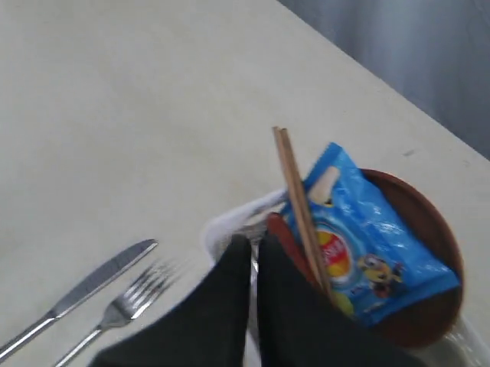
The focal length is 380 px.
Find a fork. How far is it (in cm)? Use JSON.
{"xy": [155, 279], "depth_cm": 35.0}
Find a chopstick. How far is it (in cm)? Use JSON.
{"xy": [285, 149], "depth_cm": 31.2}
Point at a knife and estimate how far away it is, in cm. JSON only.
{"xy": [109, 271], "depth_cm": 34.9}
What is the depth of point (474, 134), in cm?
82.3
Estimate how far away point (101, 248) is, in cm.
35.9
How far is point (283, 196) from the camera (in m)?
0.324
